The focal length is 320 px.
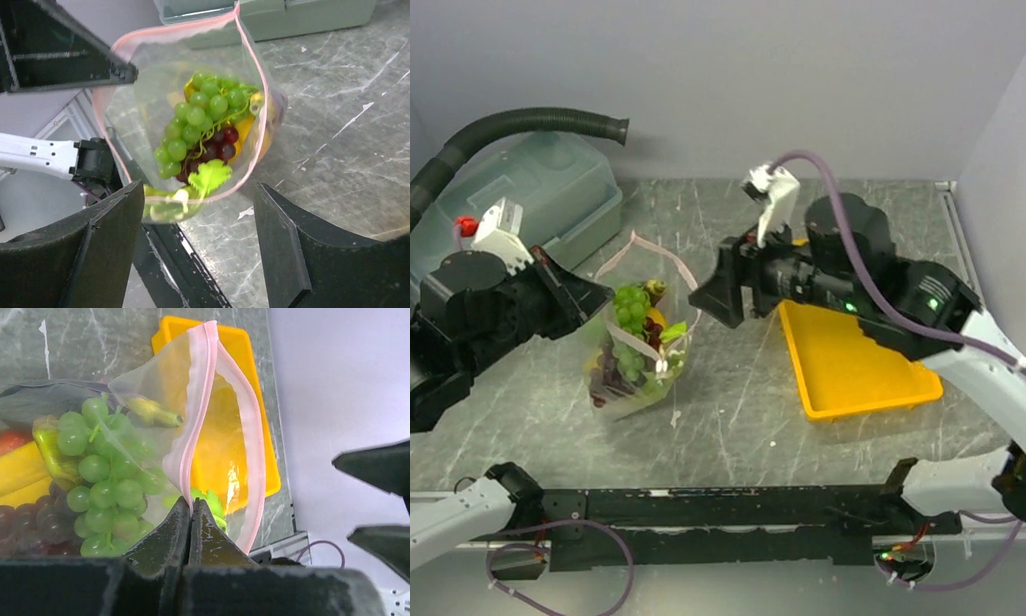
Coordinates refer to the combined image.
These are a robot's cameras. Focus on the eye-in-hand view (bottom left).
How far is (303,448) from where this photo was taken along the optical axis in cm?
89.0

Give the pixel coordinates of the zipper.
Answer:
(208, 375)

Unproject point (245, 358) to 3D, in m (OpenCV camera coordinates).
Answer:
(0.092, -0.235, 0.718)

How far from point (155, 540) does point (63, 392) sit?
0.437 m

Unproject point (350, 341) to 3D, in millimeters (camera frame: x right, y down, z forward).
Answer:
(366, -303, 788)

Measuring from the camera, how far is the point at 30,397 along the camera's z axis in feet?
1.428

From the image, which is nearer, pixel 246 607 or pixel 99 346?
pixel 246 607

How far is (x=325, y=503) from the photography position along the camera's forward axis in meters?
0.851

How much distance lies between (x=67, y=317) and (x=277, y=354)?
0.628 meters

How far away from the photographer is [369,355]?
29.75 inches

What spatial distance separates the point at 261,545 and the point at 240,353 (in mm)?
451

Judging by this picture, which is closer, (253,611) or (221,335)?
(253,611)

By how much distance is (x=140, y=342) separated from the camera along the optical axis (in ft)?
1.920

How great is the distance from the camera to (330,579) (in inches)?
1.30

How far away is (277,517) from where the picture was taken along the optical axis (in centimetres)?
81.2

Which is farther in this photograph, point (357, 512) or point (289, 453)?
point (289, 453)

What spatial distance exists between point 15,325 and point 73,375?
98 mm

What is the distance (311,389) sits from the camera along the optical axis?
0.869m
